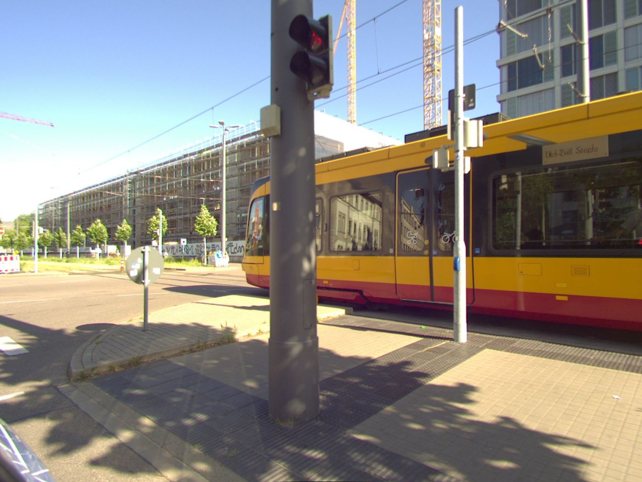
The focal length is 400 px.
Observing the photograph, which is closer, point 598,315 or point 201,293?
point 598,315

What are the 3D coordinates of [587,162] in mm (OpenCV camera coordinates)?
(3621, -1042, 5408)

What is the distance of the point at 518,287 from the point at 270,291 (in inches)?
245

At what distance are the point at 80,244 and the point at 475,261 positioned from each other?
7378cm

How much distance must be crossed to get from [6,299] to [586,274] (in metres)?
15.7

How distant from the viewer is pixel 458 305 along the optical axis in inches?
261

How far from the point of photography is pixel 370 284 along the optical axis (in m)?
8.02

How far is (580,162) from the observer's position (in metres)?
5.50

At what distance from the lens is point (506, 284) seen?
242 inches

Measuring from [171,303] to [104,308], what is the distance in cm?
162

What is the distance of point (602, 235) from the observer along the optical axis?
5.29m

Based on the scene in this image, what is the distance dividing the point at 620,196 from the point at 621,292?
1.20 m

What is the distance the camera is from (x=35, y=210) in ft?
88.2

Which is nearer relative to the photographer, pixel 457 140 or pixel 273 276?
pixel 457 140

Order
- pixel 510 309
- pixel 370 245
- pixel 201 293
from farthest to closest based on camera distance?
pixel 201 293 > pixel 370 245 > pixel 510 309

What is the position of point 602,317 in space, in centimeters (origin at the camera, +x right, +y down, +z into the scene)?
(372, 98, 527)

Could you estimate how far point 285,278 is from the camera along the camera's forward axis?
9896 mm

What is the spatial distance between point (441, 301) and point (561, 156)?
2.85m

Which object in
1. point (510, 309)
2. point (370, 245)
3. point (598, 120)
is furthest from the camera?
point (370, 245)

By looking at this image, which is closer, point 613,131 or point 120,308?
point 613,131

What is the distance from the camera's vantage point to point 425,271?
7153mm

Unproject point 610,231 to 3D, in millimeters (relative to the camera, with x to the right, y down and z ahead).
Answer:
(3809, -127, 5232)

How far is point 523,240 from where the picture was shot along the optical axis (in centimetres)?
606
